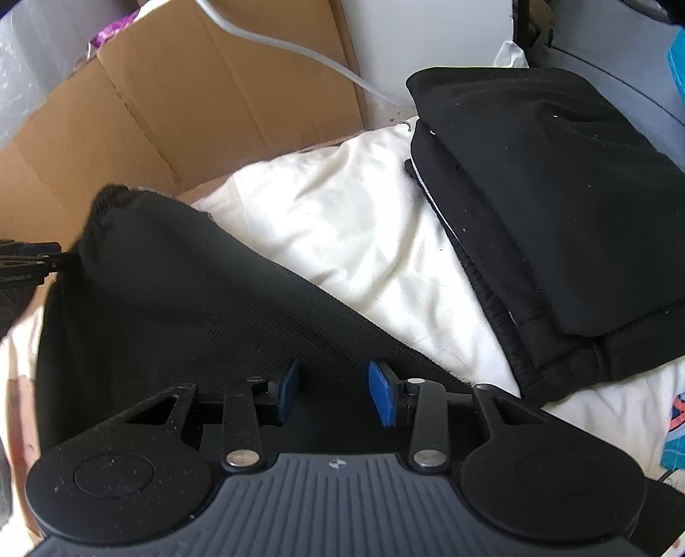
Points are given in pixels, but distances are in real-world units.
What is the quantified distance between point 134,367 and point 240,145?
0.818 ft

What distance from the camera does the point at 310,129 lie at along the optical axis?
300 millimetres

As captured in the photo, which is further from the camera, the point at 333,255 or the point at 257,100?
the point at 257,100

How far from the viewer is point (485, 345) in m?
0.159

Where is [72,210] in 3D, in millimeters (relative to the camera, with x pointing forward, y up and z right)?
(322, 114, -379)

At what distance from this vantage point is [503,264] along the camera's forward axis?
158 mm

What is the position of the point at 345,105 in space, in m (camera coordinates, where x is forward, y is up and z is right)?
(0.280, 0.185, 0.005)

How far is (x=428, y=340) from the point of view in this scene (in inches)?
6.62

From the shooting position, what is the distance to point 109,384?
157mm

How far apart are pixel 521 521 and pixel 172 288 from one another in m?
0.178

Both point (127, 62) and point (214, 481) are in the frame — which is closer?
point (214, 481)

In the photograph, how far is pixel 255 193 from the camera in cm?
25.3

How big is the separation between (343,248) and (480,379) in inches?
4.66

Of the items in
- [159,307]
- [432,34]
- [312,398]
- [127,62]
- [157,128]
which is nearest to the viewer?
[312,398]

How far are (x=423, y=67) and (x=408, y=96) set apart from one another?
0.124 ft

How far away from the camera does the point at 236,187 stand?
10.51 inches

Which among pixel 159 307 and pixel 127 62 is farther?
pixel 127 62

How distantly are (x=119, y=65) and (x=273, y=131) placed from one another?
7.31 inches

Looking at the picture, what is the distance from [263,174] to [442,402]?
0.237m

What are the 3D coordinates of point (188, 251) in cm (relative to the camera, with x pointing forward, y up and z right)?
(16.9, 2.3, -8.8)

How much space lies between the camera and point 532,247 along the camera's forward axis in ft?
0.482

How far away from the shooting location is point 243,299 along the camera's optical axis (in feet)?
0.506

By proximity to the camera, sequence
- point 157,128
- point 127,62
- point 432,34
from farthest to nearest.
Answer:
point 157,128
point 432,34
point 127,62
